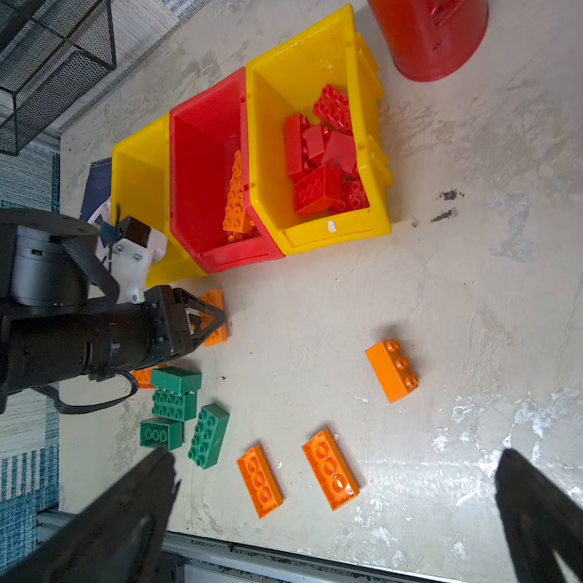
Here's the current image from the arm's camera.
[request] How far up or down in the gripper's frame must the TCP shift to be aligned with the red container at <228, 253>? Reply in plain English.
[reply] The gripper should go 49 mm down.
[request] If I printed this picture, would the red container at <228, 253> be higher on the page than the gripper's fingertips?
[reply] Yes.
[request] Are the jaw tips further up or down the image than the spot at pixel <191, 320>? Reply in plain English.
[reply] The jaw tips are further down in the image.
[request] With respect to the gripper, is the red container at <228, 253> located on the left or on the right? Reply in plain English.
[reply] Pretty sure it's left.
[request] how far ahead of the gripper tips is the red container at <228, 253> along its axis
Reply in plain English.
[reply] About 293 mm, forward only.
